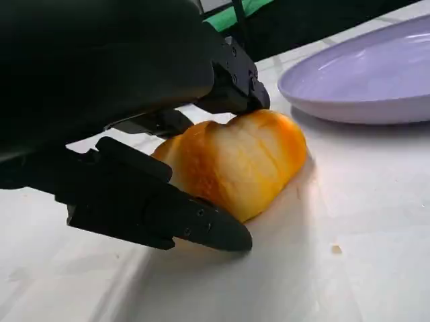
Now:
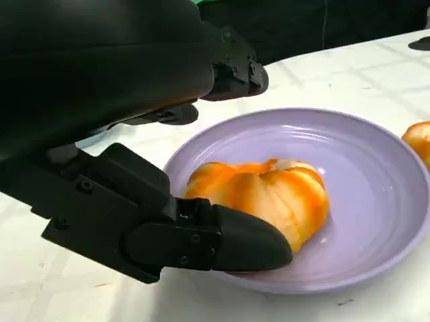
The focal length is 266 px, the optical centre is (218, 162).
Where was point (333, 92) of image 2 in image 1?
out of view
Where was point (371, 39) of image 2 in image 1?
out of view
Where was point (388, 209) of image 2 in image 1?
out of view
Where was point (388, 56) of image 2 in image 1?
out of view
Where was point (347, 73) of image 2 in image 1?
out of view
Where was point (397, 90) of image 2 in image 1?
out of view
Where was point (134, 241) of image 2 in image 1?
on the gripper
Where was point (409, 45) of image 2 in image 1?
out of view
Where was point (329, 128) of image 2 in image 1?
out of view
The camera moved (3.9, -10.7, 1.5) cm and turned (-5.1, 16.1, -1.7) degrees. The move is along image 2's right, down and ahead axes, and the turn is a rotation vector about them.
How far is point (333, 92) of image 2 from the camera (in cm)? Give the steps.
Same point in image 1: out of view, so can't triangulate
Depth ≈ 34.2 cm
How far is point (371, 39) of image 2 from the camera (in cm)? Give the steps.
Same point in image 1: out of view, so can't triangulate
Depth ≈ 66.5 cm
